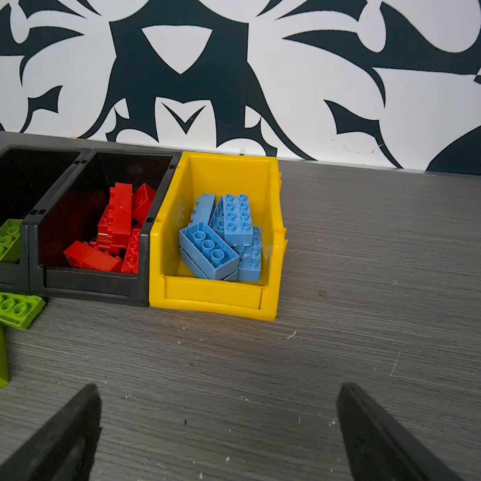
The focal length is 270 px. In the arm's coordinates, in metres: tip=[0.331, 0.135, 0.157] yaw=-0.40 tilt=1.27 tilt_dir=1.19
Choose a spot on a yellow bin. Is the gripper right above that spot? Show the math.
Yellow bin: at (211, 295)
Going straight down, the gripper lands at: (232, 472)
Error right in the image ≈ -0.014 m
Error up in the image ≈ 0.116 m
Image right, in the arm's axes = (cos(yaw), sin(yaw)) = (cos(-0.40), sin(-0.40)) = (0.921, -0.389)
Image up, in the arm's axes = (-sin(yaw), cos(yaw)) = (0.389, 0.921)
Move = error right · image right + error up · image up = -0.014 · (0.921, -0.389) + 0.116 · (0.389, 0.921) = (0.032, 0.112) m
Target = tip + move = (0.331, 0.135) + (0.032, 0.112) = (0.363, 0.247) m
Length of the move = √(0.032² + 0.112²) = 0.116 m
Lined up (within 0.02 m)? 0.116 ≥ 0.02, so no
